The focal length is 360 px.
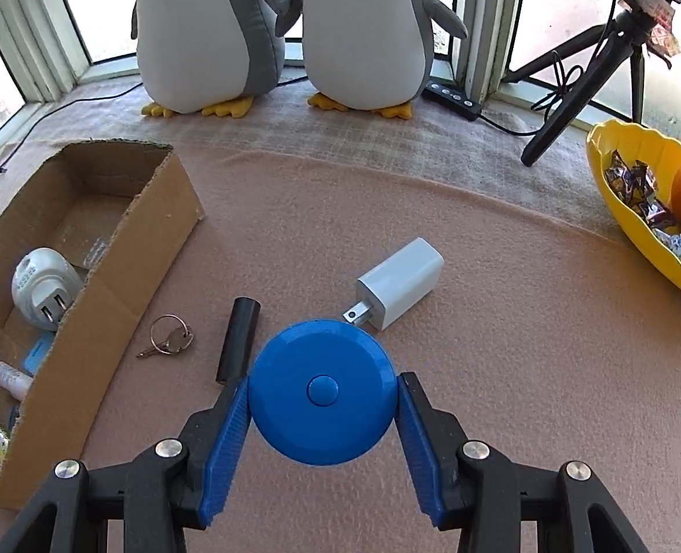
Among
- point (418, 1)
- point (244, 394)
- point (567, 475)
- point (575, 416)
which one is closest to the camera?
point (567, 475)

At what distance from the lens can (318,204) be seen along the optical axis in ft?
0.859

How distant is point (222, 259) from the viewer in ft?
0.785

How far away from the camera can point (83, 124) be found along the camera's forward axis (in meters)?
0.384

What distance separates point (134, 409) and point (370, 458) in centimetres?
14.4

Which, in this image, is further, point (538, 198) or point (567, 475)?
point (538, 198)

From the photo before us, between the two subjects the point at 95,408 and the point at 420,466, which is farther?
the point at 95,408

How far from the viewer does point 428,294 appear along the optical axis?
0.219 m

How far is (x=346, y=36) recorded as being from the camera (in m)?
0.261

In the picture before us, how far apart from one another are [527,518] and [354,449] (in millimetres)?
59

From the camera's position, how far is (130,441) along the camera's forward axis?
0.172 metres

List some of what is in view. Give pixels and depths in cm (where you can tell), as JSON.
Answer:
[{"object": "black tripod", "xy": [581, 83], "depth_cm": 22.1}, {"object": "ring", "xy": [169, 338]}, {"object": "round blue tape measure", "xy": [323, 393], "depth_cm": 10.7}, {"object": "black cylinder", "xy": [237, 341], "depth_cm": 19.3}, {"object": "white charger plug", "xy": [401, 283], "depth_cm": 18.5}, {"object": "cardboard box", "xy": [135, 257], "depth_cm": 19.0}]

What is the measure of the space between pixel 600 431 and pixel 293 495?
0.616ft

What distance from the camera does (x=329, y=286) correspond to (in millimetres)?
225

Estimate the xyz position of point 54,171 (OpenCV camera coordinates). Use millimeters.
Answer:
(-264, -102, 245)

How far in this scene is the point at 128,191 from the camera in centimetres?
26.8

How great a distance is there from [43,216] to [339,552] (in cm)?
35.4

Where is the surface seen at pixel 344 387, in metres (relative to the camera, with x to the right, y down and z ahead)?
(0.002, 0.035, 0.109)
